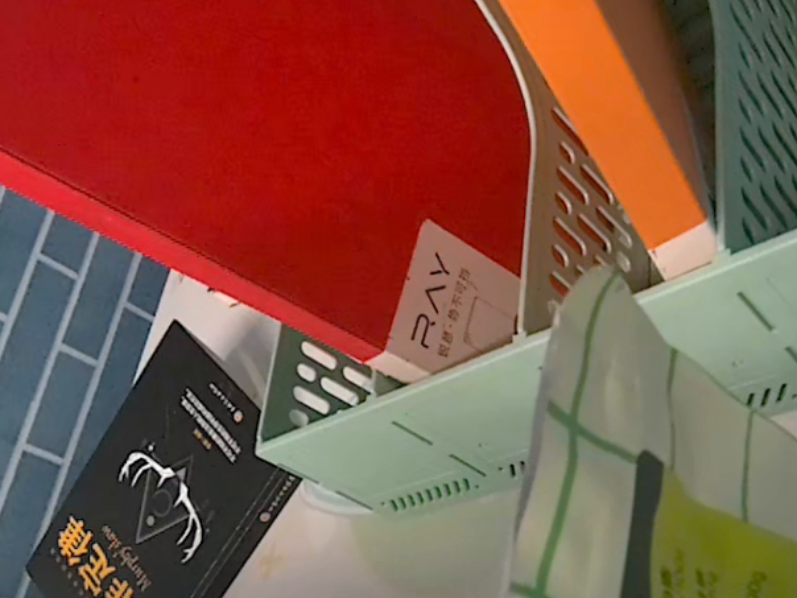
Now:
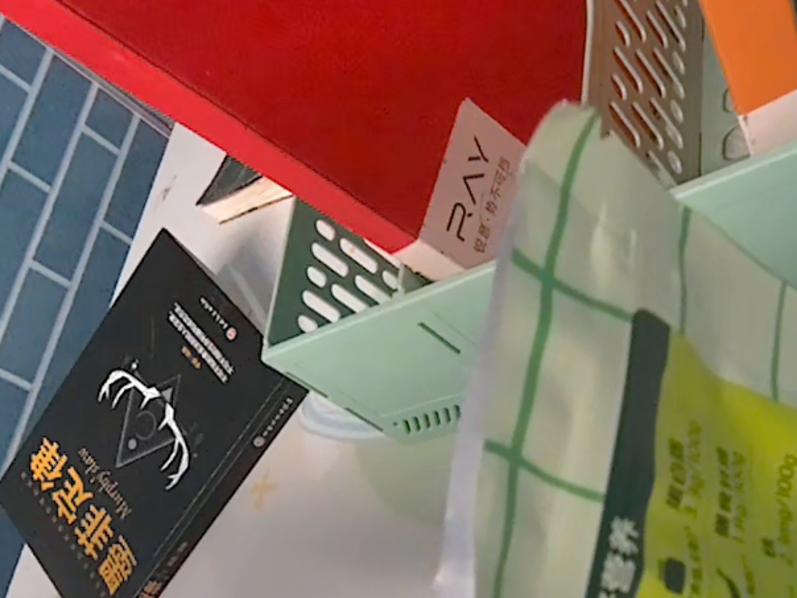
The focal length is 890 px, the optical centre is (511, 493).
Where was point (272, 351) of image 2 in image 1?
[266, 446]
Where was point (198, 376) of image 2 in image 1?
[208, 457]
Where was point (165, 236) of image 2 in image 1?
[177, 327]
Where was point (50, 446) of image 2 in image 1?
[77, 524]
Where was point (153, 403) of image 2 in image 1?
[169, 481]
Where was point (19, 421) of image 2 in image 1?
[50, 497]
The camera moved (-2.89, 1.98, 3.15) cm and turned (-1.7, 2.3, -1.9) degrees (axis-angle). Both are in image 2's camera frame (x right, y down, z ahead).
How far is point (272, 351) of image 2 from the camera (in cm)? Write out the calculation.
In image 1: (266, 446)
Lens distortion: small, but non-square pixels can throw off triangulation
Estimated depth: about 38.4 cm
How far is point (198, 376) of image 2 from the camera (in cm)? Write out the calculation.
In image 1: (208, 457)
Lens distortion: small, but non-square pixels can throw off triangulation
Estimated depth: about 54.8 cm
